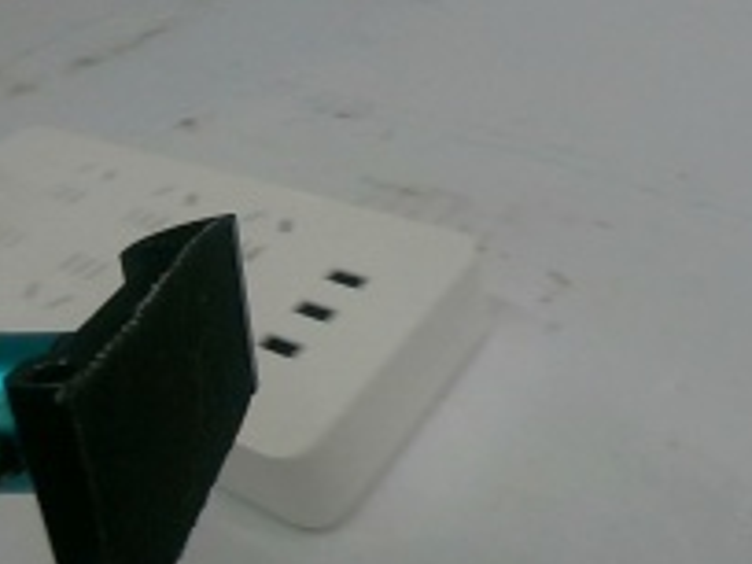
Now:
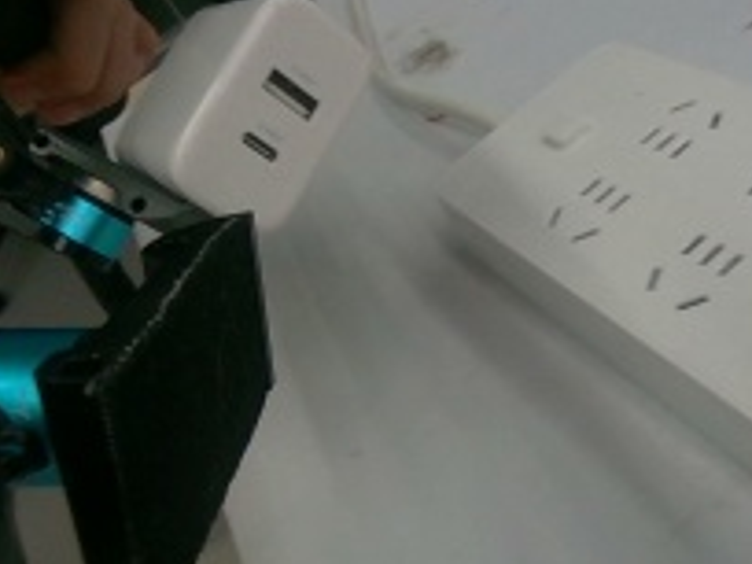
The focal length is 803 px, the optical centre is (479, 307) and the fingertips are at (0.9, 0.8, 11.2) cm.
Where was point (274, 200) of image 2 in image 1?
out of view
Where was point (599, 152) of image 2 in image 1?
[4, 206]
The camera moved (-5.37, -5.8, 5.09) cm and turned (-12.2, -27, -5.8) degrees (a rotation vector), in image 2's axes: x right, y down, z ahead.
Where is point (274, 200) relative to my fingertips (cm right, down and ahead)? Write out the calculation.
In image 1: out of view, so can't triangulate
Depth ≈ 16.5 cm
Right of the camera = (x − centre x) × depth / focal length = (274 − 479) × 16.5 / 803 = -4.2 cm
Down from the camera = (y − centre y) × depth / focal length = (200 − 307) × 16.5 / 803 = -2.2 cm
From the fingertips = (right, down, depth) − fingertips = (-4.2, -2.2, 16.5) − (0.9, 0.8, 11.2) = (-5.1, -3.0, 5.3) cm
Between the fingers? no
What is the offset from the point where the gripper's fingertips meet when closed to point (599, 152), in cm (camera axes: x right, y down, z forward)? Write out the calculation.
In image 1: (4, 206)
Lens distortion: small
Without the rotation = (4, 206) rotated by (12.2, 27, 5.8) degrees = (437, 24)
Disparity in x = 437 − 599 = -162 px
Pixels from centre = 437 − 479 = -42 px
Depth = (focal length × move right − pixels from centre × move ahead) / disparity = (803 × (-5.37) − (-42) × 5.09) / (-162) = (-4312.11 − (-213.78)) / (-162) = -4098.33 / (-162) = 25.3 cm
Right of the camera = (x − centre x) × depth / focal length = (599 − 479) × 25.3 / 803 = 3.8 cm
Down from the camera = (y − centre y) × depth / focal length = (152 − 307) × 25.3 / 803 = -4.9 cm
From the fingertips = (right, down, depth) − fingertips = (3.8, -4.9, 25.3) − (0.9, 0.8, 11.2) = (2.9, -5.7, 14.1) cm
Between the fingers? no
